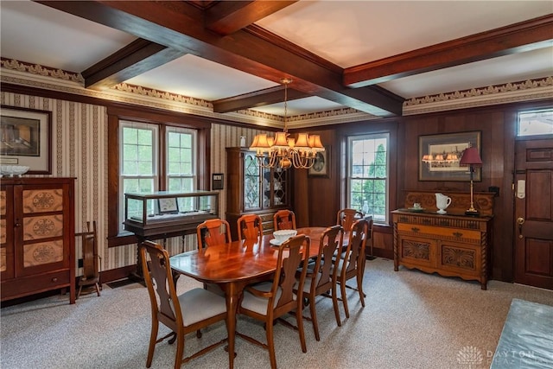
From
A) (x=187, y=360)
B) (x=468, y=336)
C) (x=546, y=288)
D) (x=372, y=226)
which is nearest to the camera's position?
(x=187, y=360)

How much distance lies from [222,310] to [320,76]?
247cm

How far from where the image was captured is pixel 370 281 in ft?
14.2

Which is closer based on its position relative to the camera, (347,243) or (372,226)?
(347,243)

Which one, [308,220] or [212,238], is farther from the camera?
[308,220]

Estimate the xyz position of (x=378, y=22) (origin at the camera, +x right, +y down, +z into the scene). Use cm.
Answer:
(81, -129, 253)

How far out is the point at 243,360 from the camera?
2492 millimetres

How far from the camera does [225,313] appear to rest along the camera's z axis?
2441 mm

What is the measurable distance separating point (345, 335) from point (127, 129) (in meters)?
3.82

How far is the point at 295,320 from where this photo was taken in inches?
126

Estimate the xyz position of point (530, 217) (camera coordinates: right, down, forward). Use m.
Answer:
(3.34, 0.43, 4.16)

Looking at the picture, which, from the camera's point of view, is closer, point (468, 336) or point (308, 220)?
point (468, 336)

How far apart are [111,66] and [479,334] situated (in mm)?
4476

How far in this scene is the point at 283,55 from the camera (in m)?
2.95

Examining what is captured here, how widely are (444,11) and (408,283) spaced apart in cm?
323

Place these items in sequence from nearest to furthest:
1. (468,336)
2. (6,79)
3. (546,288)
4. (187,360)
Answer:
(187,360) → (468,336) → (6,79) → (546,288)

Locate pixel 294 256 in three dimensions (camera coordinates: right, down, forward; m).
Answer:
(0.14, 0.56, 2.49)

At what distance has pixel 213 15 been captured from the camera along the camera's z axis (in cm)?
226

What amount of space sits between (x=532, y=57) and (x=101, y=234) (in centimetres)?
541

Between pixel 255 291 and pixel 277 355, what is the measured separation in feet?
1.99

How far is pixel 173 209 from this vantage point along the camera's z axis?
4.59 meters

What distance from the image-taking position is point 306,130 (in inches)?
254

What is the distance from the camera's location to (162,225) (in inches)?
167
